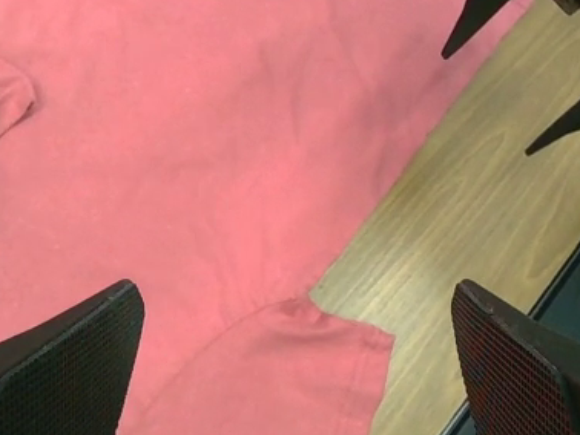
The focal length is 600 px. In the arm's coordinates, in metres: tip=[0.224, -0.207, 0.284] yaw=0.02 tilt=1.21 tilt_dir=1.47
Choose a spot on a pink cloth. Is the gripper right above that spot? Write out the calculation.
Pink cloth: pixel (149, 65)
Where the gripper would land: (192, 368)
Error right in the picture ≈ -0.045 m
Error up in the picture ≈ 0.215 m
Picture right, in the arm's axes = (cos(yaw), sin(yaw)) = (cos(0.02), sin(0.02)) = (1.000, 0.020)
Picture up, in the arm's axes = (-sin(yaw), cos(yaw)) = (-0.020, 1.000)
Move = error right × picture right + error up × picture up = -0.045 × (1.000, 0.020) + 0.215 × (-0.020, 1.000) = (-0.049, 0.214) m
New position = tip + move = (0.224, -0.207) + (-0.049, 0.214) = (0.175, 0.007) m
Distance to move = √((-0.049)² + 0.214²) = 0.220 m
Lined up (within 0.02 m)? 0.220 ≥ 0.02, so no
